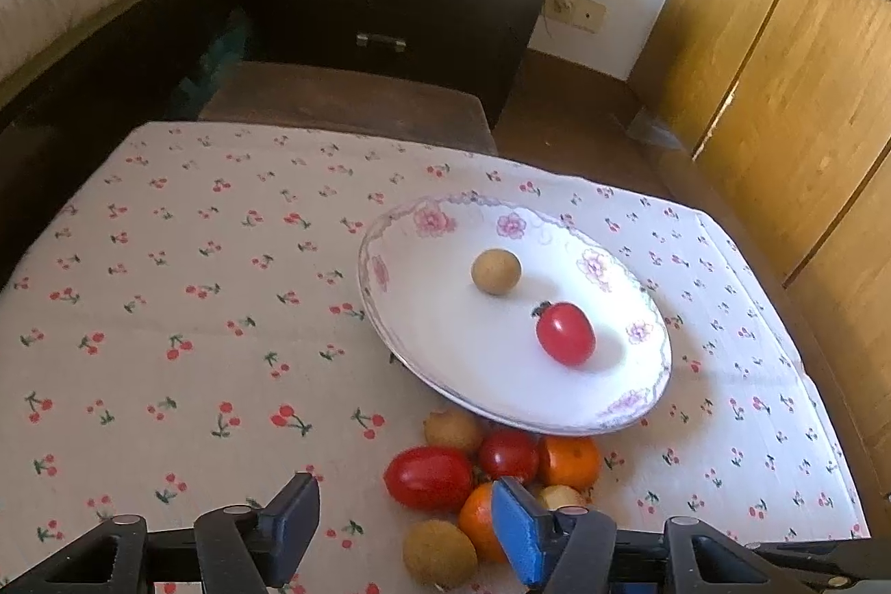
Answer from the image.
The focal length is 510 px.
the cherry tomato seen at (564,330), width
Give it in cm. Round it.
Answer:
Around 4 centimetres.
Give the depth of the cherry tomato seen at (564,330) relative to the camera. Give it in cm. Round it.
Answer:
Around 27 centimetres.
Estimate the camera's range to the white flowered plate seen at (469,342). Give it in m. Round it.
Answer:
Around 0.28 metres.
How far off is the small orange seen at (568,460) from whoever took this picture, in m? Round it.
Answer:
Around 0.23 metres.
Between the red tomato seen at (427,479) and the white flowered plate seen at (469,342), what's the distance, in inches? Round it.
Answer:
Around 4 inches.
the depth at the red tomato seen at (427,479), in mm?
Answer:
Around 205 millimetres.
